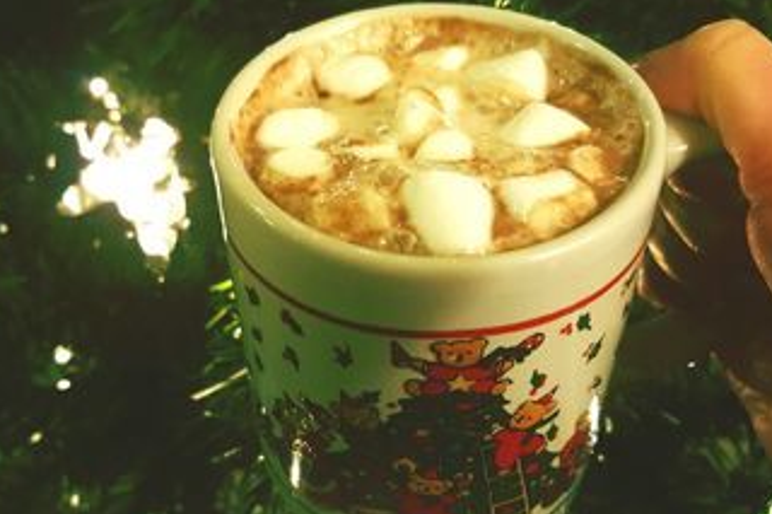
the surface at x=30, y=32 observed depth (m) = 0.335
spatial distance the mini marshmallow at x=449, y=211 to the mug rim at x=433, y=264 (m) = 0.016
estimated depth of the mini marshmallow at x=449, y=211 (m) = 0.279
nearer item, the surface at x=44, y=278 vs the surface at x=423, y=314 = surface at x=423, y=314
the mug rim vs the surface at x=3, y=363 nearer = mug rim
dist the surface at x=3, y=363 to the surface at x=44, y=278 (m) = 0.022
